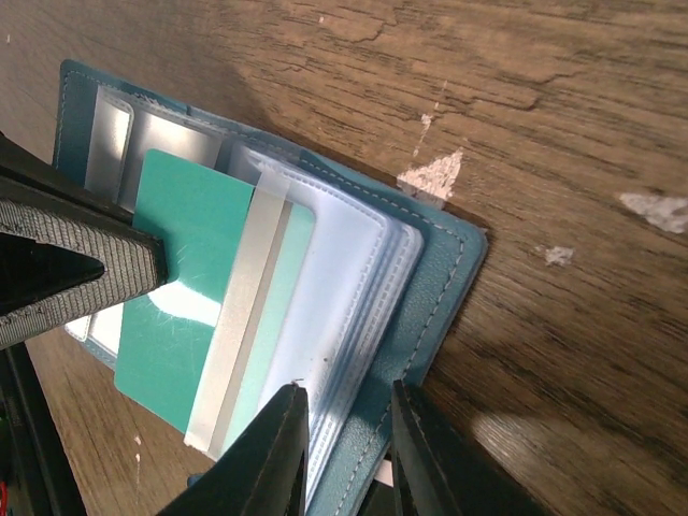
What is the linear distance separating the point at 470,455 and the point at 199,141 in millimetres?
110

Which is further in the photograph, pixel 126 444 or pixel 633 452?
pixel 126 444

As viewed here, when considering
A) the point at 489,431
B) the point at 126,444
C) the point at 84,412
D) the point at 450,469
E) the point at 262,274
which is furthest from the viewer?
the point at 84,412

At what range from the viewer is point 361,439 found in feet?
0.331

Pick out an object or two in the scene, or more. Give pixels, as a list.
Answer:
- clear sleeve (344, 269)

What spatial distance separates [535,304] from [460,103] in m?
0.044

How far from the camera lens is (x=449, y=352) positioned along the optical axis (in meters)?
0.091

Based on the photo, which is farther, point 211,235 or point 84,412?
point 84,412

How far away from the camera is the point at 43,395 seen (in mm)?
325

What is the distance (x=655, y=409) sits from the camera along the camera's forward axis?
0.067 meters

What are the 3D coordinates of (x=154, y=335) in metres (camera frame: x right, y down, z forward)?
(-0.059, 0.024, 0.130)

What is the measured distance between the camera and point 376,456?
9.9cm

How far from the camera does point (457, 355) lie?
0.090m

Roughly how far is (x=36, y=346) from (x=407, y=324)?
0.334 metres

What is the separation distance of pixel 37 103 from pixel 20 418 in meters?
0.245

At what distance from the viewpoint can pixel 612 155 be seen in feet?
0.232

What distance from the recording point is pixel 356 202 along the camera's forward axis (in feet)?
0.319

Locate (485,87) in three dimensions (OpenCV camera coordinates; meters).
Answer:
(0.029, -0.035, 0.085)
